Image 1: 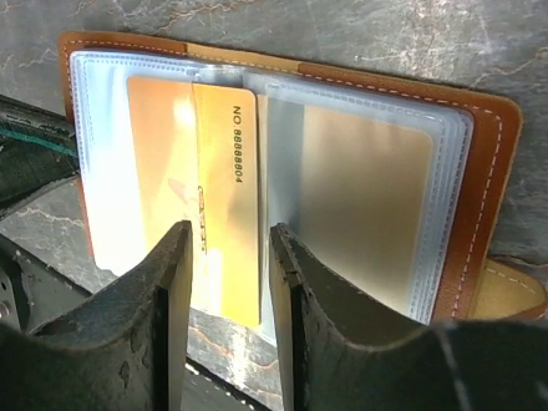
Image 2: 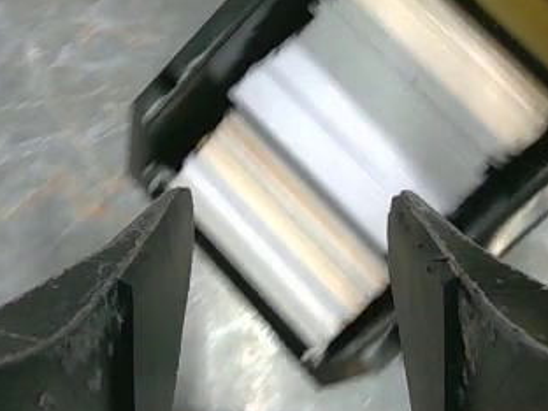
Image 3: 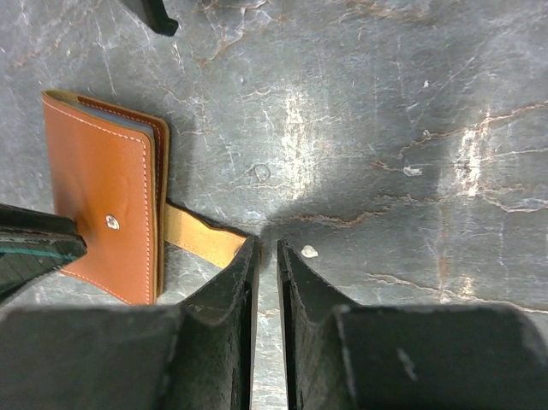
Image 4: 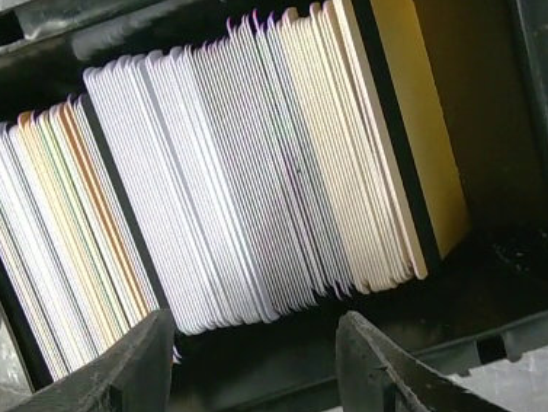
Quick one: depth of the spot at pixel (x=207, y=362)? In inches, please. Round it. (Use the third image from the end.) 13 in
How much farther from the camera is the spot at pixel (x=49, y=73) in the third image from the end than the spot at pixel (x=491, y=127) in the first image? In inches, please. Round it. 9 in
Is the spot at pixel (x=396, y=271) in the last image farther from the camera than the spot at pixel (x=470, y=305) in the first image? yes
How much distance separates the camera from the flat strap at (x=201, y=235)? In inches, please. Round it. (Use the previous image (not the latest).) 7 in
